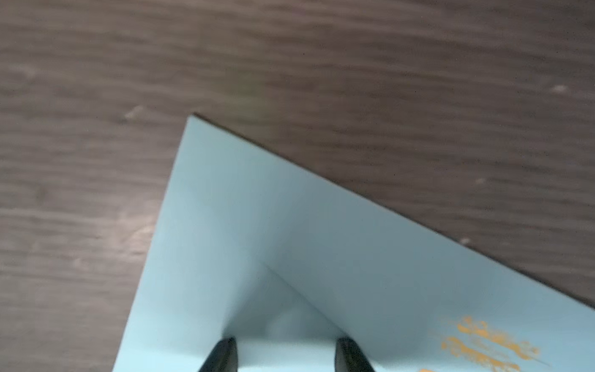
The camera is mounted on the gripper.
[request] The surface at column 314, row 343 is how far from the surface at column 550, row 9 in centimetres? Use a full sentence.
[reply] Measured point to point, the surface at column 550, row 9 and the surface at column 314, row 343 are 10.0 cm apart.
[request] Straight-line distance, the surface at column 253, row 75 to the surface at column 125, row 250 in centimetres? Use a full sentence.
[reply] As the crow flies, the surface at column 253, row 75 to the surface at column 125, row 250 is 6.1 cm.
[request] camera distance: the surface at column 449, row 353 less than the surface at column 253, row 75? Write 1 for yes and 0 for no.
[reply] 0
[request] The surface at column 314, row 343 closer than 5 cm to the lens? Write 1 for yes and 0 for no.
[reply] 0
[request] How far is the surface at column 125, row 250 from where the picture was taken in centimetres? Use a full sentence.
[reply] The z-distance from the camera to the surface at column 125, row 250 is 8.3 cm.
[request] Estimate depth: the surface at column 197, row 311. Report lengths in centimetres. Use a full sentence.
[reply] Along the camera's viewing axis, the surface at column 197, row 311 is 8.8 cm out.
